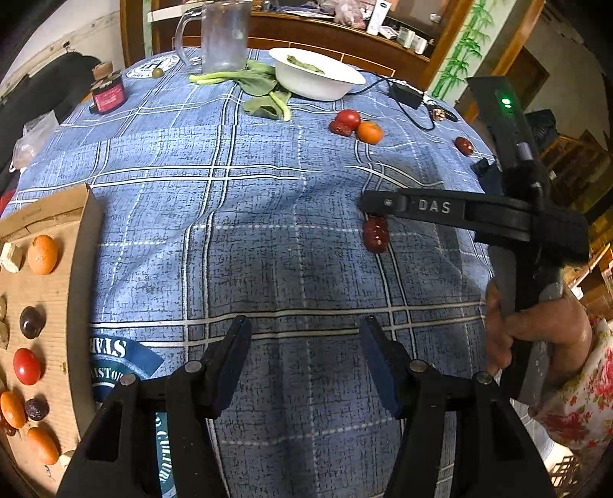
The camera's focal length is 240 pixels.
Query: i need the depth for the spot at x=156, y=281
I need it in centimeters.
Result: 14.1 cm.
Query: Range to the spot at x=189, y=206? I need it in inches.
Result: 7.0 in.
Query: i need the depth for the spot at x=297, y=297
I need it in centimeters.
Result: 16.3 cm.
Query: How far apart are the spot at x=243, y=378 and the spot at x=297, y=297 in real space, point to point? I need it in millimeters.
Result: 67 mm.
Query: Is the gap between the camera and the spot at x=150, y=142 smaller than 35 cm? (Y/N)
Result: Y.
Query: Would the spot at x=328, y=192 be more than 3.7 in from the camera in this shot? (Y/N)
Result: Y.
